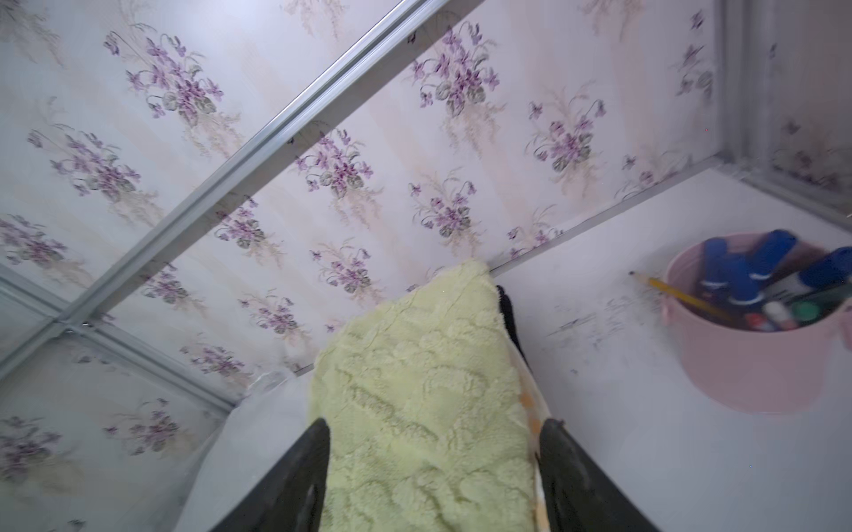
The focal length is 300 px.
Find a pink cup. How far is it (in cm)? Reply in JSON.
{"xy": [755, 354], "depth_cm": 21.1}
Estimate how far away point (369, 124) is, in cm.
46.1
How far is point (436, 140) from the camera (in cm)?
47.4
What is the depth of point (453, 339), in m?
0.309
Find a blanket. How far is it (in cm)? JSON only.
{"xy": [435, 442], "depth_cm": 25.6}
